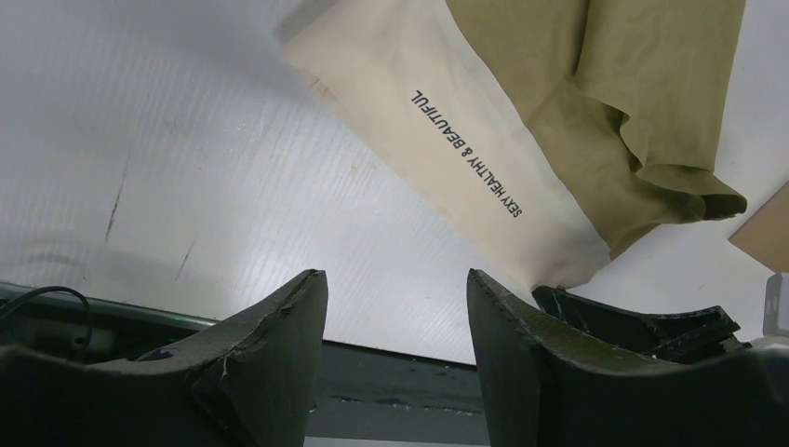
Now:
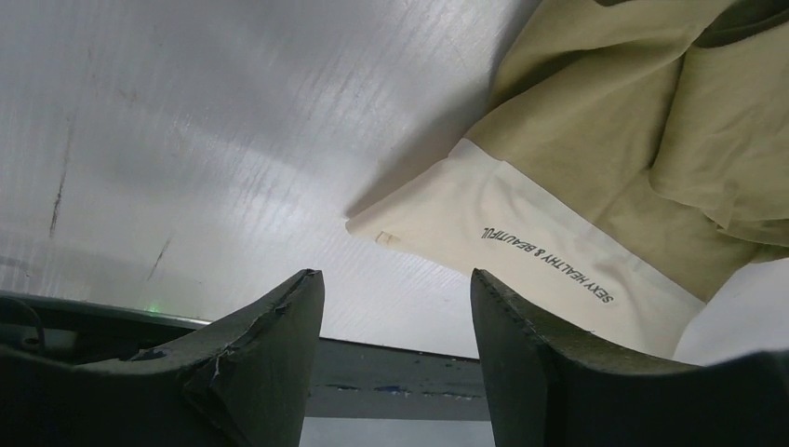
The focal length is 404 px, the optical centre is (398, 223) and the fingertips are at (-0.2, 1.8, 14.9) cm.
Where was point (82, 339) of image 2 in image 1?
[119, 338]
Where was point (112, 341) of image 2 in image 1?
[144, 340]
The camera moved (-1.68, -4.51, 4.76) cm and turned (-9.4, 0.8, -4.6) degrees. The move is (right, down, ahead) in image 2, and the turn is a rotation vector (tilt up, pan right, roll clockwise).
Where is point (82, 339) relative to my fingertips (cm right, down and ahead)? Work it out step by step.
Same point in image 1: (119, 338)
Lens distortion: small
Without the rotation = (119, 338) rotated by (9.4, -0.8, 4.6) degrees = (113, 248)
Disparity in y = 248 - 339 = -91 px
Pixels from centre = 248 - 223 = 25 px
Depth = (focal length * move down - pixels from centre * move ahead) / disparity = (404 * (-4.51) - 25 * 4.76) / (-91) = (-1822.04 - 119) / (-91) = -1941.04 / (-91) = 21.3 cm
Right of the camera ~ -16.9 cm
Down from the camera ~ 6.2 cm
From the fingertips = (right, down, depth) - fingertips = (-16.9, 6.2, 21.3) - (-0.2, 1.8, 14.9) = (-16.7, 4.4, 6.4) cm
Between the fingers? no
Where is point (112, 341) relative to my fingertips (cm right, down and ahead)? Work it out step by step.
Same point in image 1: (144, 340)
Lens distortion: small
Without the rotation = (144, 340) rotated by (9.4, -0.8, 4.6) degrees = (138, 251)
Disparity in y = 251 - 341 = -90 px
Pixels from centre = 251 - 223 = 28 px
Depth = (focal length * move down - pixels from centre * move ahead) / disparity = (404 * (-4.51) - 28 * 4.76) / (-90) = (-1822.04 - 133.28) / (-90) = -1955.32 / (-90) = 21.7 cm
Right of the camera ~ -15.6 cm
Down from the camera ~ 6.4 cm
From the fingertips = (right, down, depth) - fingertips = (-15.6, 6.4, 21.7) - (-0.2, 1.8, 14.9) = (-15.4, 4.6, 6.8) cm
Between the fingers? no
